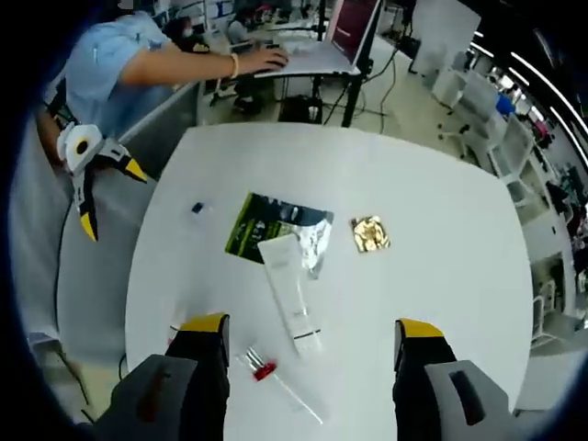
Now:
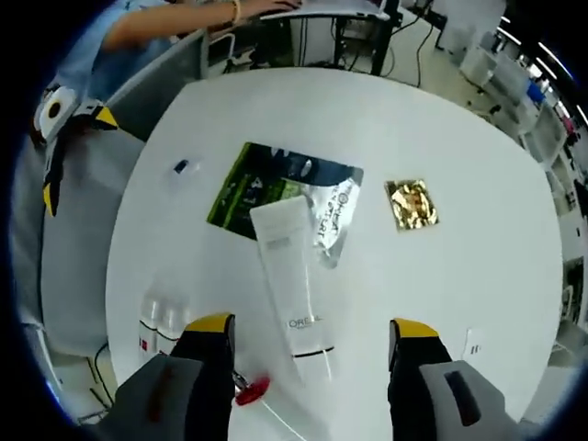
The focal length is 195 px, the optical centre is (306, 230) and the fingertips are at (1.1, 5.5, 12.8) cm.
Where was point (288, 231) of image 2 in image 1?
[285, 257]
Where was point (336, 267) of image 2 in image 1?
[318, 280]
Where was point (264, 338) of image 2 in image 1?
[272, 329]
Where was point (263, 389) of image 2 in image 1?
[273, 366]
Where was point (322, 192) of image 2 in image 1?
[305, 230]
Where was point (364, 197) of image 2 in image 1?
[334, 232]
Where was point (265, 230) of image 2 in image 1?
[270, 256]
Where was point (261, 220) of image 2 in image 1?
[266, 250]
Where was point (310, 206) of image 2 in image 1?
[299, 240]
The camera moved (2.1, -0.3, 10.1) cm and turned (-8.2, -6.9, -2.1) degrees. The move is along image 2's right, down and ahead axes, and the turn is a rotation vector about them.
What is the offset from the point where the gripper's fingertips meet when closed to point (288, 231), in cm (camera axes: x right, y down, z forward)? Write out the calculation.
Same point in image 1: (285, 257)
Lens distortion: small
Without the rotation = (285, 257) rotated by (8.2, 6.9, 2.1) degrees = (308, 228)
Disparity in x = 308 - 288 = 20 px
Pixels from centre = 308 - 306 = 2 px
Depth = (focal length * move right - pixels from centre * move ahead) / disparity = (195 * 2.1 - 2 * 10.1) / 20 = (409.5 - 20.2) / 20 = 389.3 / 20 = 19.5 cm
Right of the camera = (x - centre x) * depth / focal length = (288 - 306) * 19.5 / 195 = -1.8 cm
Down from the camera = (y - centre y) * depth / focal length = (231 - 230) * 19.5 / 195 = 0.1 cm
From the fingertips = (right, down, depth) - fingertips = (-1.8, 0.1, 19.5) - (1.1, 5.5, 12.8) = (-2.9, -5.4, 6.7) cm
Would closing now pinch that exact spot? no
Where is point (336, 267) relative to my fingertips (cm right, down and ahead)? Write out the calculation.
Same point in image 1: (318, 280)
Lens distortion: small
Without the rotation = (318, 280) rotated by (8.2, 6.9, 2.1) degrees = (340, 252)
Disparity in y = 252 - 267 = -15 px
Pixels from centre = 252 - 230 = 22 px
Depth = (focal length * move down - pixels from centre * move ahead) / disparity = (195 * (-0.3) - 22 * 10.1) / (-15) = (-58.5 - 222.2) / (-15) = -280.7 / (-15) = 18.7 cm
Right of the camera ≈ 3.0 cm
Down from the camera ≈ 3.7 cm
From the fingertips = (right, down, depth) - fingertips = (3.0, 3.7, 18.7) - (1.1, 5.5, 12.8) = (1.9, -1.8, 5.9) cm
Would closing now pinch that exact spot? no
